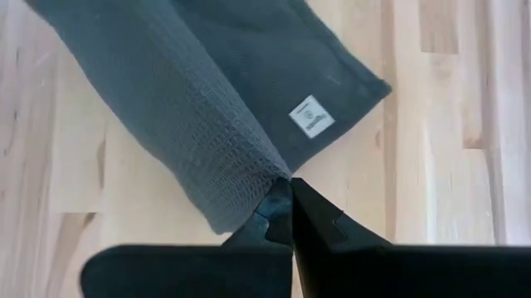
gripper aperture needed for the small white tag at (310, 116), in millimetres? 32 millimetres
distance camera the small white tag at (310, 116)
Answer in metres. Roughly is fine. 0.25 metres
